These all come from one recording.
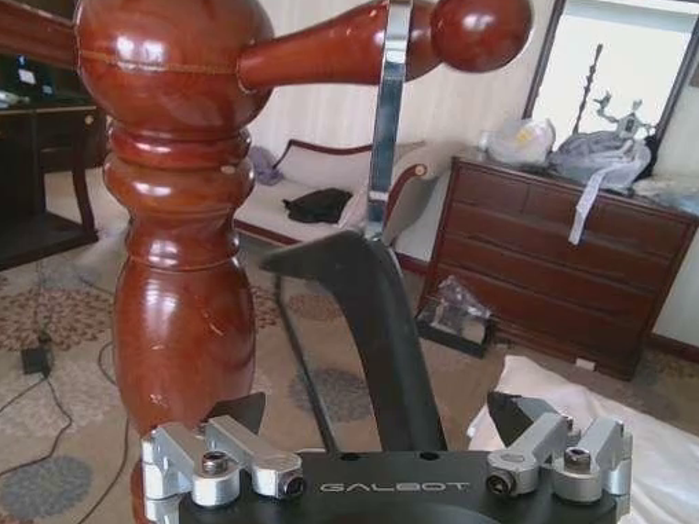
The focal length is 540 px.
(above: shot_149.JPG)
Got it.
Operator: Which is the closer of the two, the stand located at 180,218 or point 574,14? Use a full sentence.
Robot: Depth-wise, of the stand located at 180,218 and point 574,14, the nearer is the stand located at 180,218.
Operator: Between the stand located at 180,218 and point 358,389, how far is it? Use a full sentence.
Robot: The stand located at 180,218 lies at a distance from point 358,389 of about 211 cm.
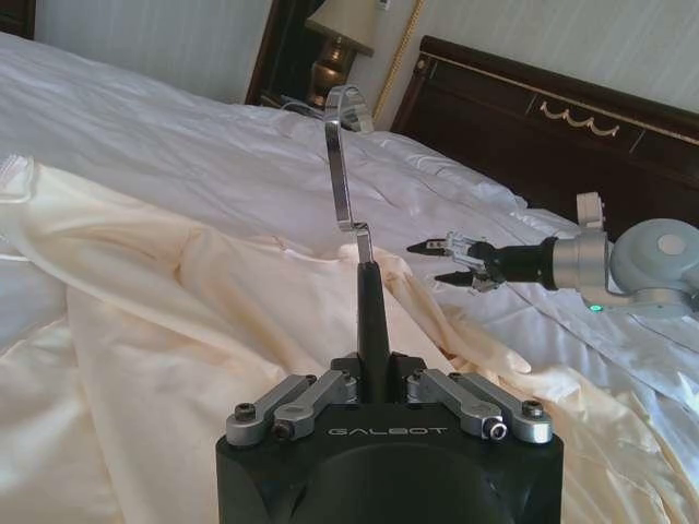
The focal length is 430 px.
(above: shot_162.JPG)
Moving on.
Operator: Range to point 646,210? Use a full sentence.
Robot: The range from the camera to point 646,210 is 164 cm.
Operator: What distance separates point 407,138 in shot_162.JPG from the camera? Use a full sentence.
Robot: The range from the camera to point 407,138 in shot_162.JPG is 226 cm.
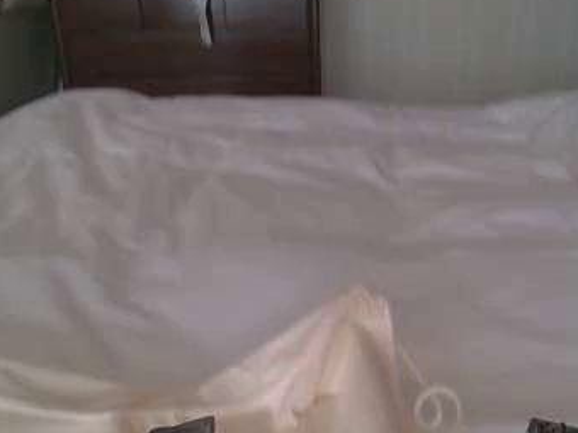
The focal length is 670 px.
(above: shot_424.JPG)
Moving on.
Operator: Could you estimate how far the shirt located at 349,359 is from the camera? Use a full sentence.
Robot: The z-distance from the camera to the shirt located at 349,359 is 44 cm.
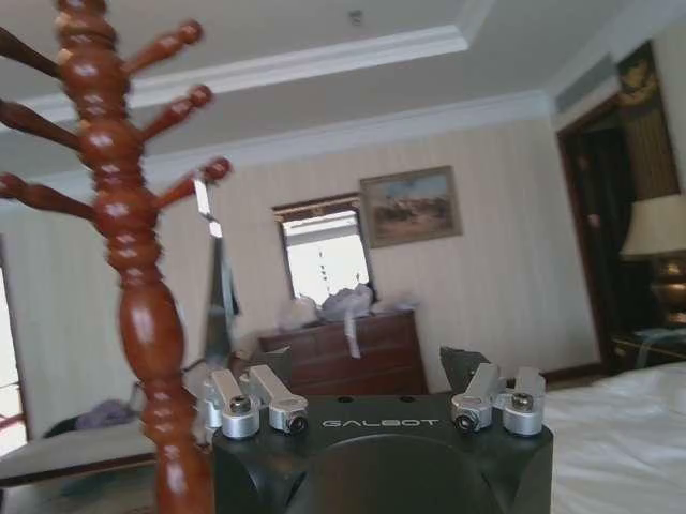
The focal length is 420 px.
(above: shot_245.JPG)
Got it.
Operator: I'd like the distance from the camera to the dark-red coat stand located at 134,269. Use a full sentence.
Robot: Seen from the camera, the dark-red coat stand located at 134,269 lies at a depth of 55 cm.
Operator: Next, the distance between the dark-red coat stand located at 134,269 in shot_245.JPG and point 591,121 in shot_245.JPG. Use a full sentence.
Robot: Measured in 3D, the distance from the dark-red coat stand located at 134,269 in shot_245.JPG to point 591,121 in shot_245.JPG is 359 cm.
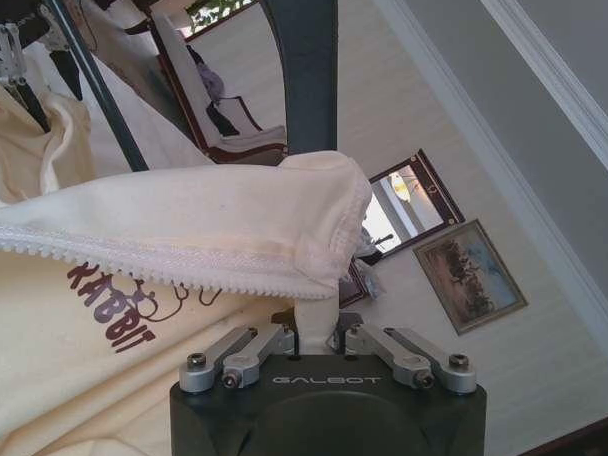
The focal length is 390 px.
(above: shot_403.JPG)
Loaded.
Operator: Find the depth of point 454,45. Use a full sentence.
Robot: The picture puts point 454,45 at a depth of 340 cm.
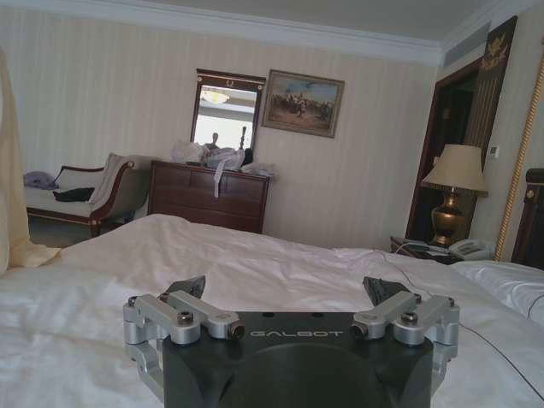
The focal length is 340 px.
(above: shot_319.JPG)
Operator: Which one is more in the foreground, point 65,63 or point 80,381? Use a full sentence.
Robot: From the camera's viewpoint, the closer of point 65,63 and point 80,381 is point 80,381.
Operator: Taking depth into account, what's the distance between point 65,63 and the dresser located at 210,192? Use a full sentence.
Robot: Point 65,63 and the dresser located at 210,192 are 230 cm apart.
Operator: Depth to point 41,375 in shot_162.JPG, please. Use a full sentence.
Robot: Point 41,375 in shot_162.JPG sits 29 cm from the camera.
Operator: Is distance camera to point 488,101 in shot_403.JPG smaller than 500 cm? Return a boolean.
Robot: True
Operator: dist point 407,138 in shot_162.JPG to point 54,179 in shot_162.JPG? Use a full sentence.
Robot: Point 407,138 in shot_162.JPG and point 54,179 in shot_162.JPG sit about 201 cm from each other.
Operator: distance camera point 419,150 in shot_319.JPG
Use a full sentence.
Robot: Point 419,150 in shot_319.JPG lies at roughly 366 cm from the camera.
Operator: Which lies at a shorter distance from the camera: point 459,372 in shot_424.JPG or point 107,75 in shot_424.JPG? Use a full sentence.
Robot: Depth-wise, of point 459,372 in shot_424.JPG and point 107,75 in shot_424.JPG, the nearer is point 459,372 in shot_424.JPG.
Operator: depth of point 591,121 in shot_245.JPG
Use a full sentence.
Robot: The camera depth at point 591,121 in shot_245.JPG is 320 cm.
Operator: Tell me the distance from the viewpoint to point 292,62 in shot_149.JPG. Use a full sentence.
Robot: Measured from the camera, point 292,62 in shot_149.JPG is 21 cm away.
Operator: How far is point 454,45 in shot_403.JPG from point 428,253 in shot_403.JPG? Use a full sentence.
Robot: Point 428,253 in shot_403.JPG lies at a distance from point 454,45 in shot_403.JPG of about 182 cm.
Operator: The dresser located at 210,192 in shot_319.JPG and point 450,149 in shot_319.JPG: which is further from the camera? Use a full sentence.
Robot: Checking the dresser located at 210,192 in shot_319.JPG against point 450,149 in shot_319.JPG, the farther from the camera turns out to be the dresser located at 210,192 in shot_319.JPG.
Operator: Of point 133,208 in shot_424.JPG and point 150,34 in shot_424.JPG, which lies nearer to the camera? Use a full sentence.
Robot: In the comparison between point 133,208 in shot_424.JPG and point 150,34 in shot_424.JPG, the closer to the camera is point 133,208 in shot_424.JPG.
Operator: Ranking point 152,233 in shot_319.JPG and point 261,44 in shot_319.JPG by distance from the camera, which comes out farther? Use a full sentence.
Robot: Between point 152,233 in shot_319.JPG and point 261,44 in shot_319.JPG, the greater distance from the camera belongs to point 261,44 in shot_319.JPG.
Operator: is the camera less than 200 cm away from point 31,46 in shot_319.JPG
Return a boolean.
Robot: False
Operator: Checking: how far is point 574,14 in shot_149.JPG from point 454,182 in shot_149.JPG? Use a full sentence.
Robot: Taking depth into account, point 574,14 in shot_149.JPG and point 454,182 in shot_149.JPG are 104 cm apart.
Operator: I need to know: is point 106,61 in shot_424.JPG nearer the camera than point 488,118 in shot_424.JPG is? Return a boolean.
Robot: False
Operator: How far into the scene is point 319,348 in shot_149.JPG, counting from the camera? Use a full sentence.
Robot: Along the camera's viewing axis, point 319,348 in shot_149.JPG is 254 cm out.
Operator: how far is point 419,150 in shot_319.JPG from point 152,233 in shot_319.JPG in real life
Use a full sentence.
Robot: Between point 152,233 in shot_319.JPG and point 419,150 in shot_319.JPG, the distance is 314 cm.
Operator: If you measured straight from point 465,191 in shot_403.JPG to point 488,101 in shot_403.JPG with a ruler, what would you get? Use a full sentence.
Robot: The actual distance between point 465,191 in shot_403.JPG and point 488,101 in shot_403.JPG is close to 78 cm.
